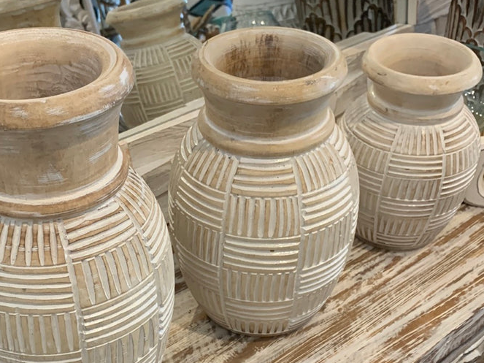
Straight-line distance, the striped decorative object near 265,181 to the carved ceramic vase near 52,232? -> 9.2 inches
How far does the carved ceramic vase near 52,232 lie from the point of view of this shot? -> 29.8 inches
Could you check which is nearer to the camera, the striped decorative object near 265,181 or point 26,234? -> point 26,234
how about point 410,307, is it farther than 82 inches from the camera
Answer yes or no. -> no
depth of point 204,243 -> 35.8 inches
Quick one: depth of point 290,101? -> 32.1 inches
